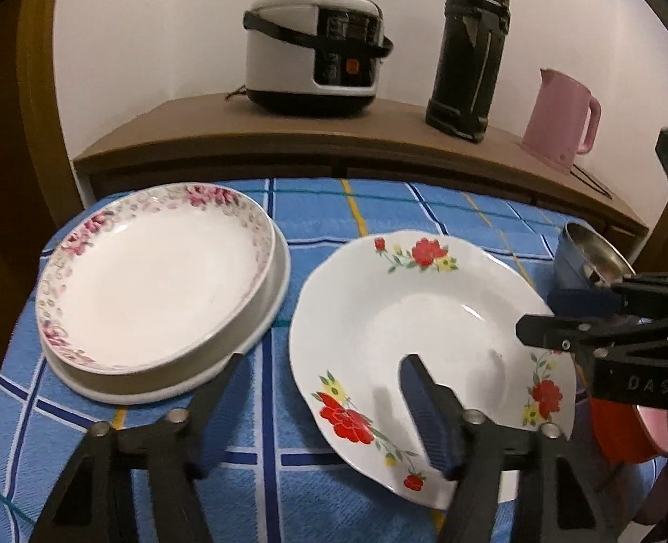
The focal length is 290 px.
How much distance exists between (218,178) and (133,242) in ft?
0.515

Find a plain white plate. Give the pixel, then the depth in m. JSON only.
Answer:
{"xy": [274, 290], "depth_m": 0.169}

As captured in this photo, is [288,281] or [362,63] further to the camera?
[362,63]

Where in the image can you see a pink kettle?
[562, 118]

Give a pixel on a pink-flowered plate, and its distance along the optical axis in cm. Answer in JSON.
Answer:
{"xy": [153, 276], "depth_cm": 17.1}

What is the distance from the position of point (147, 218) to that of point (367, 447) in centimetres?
22.7

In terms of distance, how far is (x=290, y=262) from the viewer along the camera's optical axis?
7.32 inches

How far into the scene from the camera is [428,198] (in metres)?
0.294

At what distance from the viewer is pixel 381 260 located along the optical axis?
18.0 cm

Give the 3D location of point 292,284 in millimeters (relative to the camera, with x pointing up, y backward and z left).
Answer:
(-8, -181, 26)

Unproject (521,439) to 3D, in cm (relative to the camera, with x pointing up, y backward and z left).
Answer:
(-5.1, -6.2, -5.9)

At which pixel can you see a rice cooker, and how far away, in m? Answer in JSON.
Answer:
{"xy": [316, 53], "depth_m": 0.275}

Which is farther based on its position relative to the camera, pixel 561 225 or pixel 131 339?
pixel 561 225

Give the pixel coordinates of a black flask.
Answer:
(469, 57)

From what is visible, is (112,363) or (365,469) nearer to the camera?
(365,469)

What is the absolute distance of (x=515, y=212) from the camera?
1.043 ft

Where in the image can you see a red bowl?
(622,429)

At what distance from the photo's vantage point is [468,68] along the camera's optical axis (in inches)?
12.41

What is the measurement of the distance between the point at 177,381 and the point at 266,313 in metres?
0.063

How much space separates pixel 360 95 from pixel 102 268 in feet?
1.198

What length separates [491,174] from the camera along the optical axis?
347mm

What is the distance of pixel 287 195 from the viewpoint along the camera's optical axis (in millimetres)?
262

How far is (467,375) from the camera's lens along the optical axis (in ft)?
0.477
